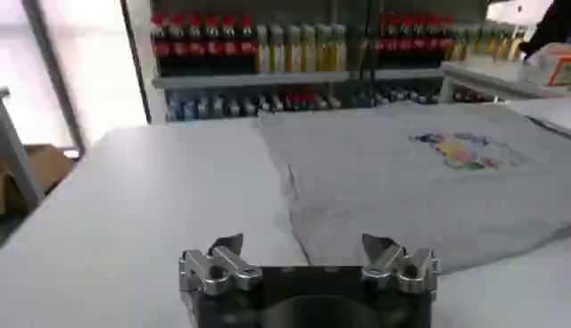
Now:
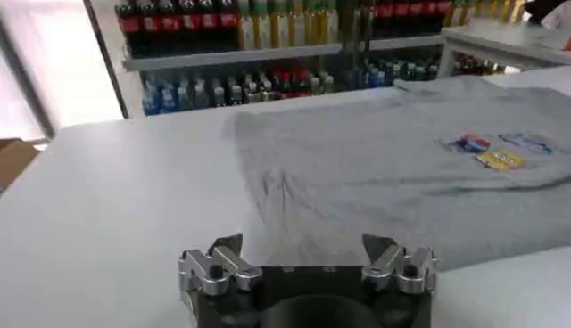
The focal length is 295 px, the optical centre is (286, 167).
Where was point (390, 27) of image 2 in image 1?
[394, 60]
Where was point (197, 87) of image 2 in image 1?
[216, 105]
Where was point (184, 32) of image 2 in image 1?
[208, 56]
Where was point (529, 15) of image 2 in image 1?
[524, 54]
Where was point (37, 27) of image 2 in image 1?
[80, 48]
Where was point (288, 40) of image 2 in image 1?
[300, 67]
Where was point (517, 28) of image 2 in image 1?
[510, 65]
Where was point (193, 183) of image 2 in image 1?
[213, 170]
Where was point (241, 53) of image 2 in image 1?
[258, 76]
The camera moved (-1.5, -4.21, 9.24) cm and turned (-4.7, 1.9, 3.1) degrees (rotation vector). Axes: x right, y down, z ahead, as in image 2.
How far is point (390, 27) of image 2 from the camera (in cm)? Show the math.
In image 1: (394, 60)
Lens distortion: small
With the camera's turn undone = (394, 60) rotated by (4.7, -1.9, -3.1) degrees = (380, 27)
Parallax in x = 380 - 390 = -10 px
Pixels from centre = 380 - 286 = 94 px
Depth = (focal length · move right - pixels from centre · move ahead) / parallax = (295 · (-1.5) - 94 · 9.24) / (-10) = (-442.5 - 868.56) / (-10) = -1311.06 / (-10) = 131.1 cm
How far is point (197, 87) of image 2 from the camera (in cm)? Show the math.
In image 1: (216, 105)
Lens distortion: small
With the camera's turn undone = (216, 105) rotated by (4.7, -1.9, -3.1) degrees = (200, 83)
Parallax in y = 83 - 87 = -4 px, too small to triangulate
Depth ≈ 123.9 cm
